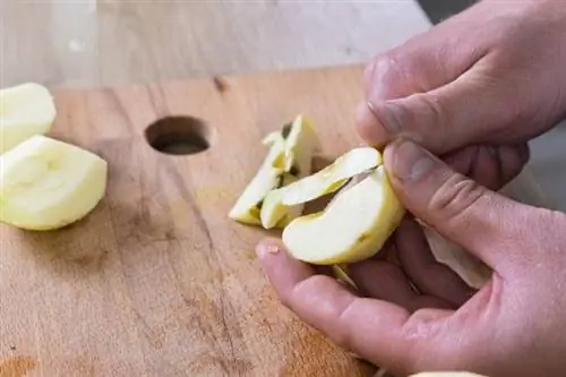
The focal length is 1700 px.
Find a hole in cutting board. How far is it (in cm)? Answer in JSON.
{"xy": [179, 135], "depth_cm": 88.0}
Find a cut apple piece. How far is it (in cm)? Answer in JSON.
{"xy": [348, 224], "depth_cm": 75.2}
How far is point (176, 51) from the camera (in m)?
0.97
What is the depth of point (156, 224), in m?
0.81
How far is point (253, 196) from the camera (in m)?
0.82
